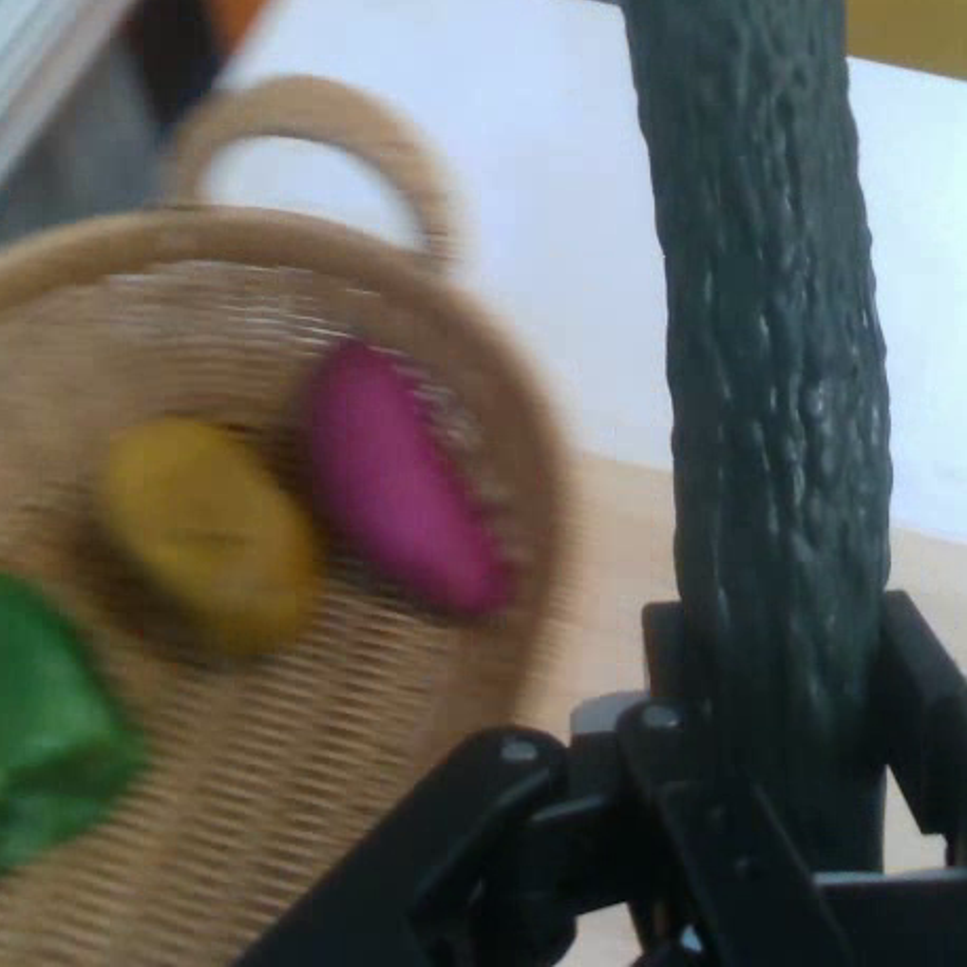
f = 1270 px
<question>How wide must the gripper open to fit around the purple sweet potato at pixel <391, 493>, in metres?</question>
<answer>approx. 0.05 m</answer>
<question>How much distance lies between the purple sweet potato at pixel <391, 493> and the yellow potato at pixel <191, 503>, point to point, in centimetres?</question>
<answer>approx. 6 cm</answer>
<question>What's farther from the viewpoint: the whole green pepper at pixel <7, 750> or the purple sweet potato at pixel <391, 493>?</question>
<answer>the purple sweet potato</answer>
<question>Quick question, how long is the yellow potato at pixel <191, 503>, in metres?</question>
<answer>approx. 0.09 m</answer>
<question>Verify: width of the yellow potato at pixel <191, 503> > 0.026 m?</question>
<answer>yep</answer>
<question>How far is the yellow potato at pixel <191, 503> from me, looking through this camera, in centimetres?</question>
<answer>approx. 40 cm</answer>
